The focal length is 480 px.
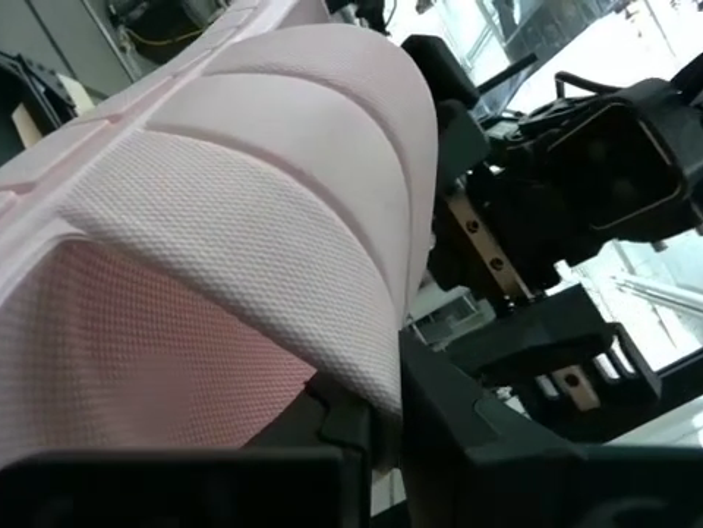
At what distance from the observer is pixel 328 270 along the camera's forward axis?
0.087m

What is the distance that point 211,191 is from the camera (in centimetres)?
8.2

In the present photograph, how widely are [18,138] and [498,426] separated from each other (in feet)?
1.660

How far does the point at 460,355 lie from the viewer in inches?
7.41

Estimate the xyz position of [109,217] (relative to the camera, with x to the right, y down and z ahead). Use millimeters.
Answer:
(-40, -8, 76)

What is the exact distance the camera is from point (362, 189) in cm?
10.3

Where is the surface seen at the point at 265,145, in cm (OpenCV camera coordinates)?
(-1.6, -2.2, 9.0)

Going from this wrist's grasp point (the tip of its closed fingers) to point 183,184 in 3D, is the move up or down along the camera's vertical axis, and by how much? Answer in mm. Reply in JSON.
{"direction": "up", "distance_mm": 34}

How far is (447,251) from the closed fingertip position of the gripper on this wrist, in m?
0.125

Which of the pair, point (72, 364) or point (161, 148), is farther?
point (72, 364)

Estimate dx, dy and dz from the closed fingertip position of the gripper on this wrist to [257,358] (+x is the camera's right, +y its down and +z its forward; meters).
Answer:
(-0.036, 0.010, 0.040)

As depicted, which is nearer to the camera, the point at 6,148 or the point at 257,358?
the point at 257,358

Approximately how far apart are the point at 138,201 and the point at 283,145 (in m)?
0.029

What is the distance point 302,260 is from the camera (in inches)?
3.32

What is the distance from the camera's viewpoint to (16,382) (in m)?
0.095

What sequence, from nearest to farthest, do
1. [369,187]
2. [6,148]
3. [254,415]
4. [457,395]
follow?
[457,395] < [369,187] < [254,415] < [6,148]

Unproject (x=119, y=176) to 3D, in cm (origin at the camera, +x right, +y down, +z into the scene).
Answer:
(-4.1, -1.5, 8.1)

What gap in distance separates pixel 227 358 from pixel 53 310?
5.5cm

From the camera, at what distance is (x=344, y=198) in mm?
98

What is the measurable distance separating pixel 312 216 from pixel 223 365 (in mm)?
77

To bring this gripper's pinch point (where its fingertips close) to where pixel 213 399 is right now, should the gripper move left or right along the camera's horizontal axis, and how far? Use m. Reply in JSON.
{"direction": "left", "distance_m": 0.049}

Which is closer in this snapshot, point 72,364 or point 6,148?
point 72,364

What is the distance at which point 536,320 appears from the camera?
19.8 centimetres

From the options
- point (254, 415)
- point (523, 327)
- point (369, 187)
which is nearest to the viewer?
point (369, 187)

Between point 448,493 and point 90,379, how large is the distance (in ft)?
0.321

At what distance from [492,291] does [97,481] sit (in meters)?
0.204

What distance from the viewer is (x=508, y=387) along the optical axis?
196mm
